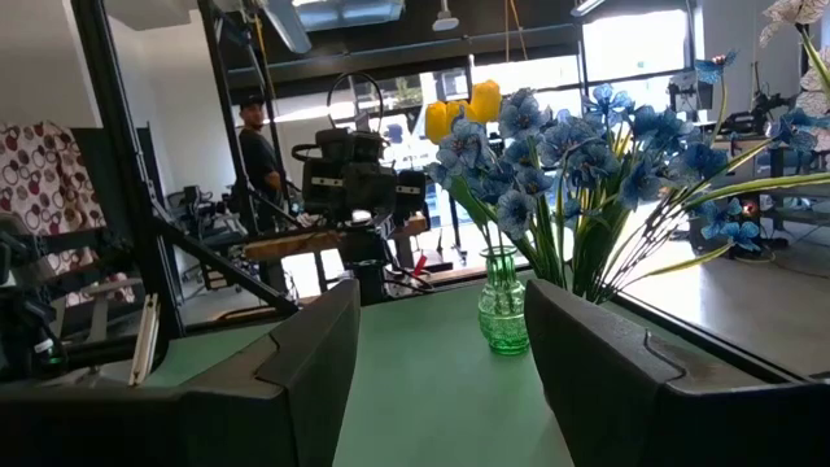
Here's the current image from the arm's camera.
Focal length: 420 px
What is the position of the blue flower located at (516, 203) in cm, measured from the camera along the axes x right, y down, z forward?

(6.8, -1.8, 27.9)

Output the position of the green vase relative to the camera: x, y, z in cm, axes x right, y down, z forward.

(10.7, 8.8, 52.7)

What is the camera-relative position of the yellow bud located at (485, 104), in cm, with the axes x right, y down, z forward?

(7.4, -12.9, 43.2)

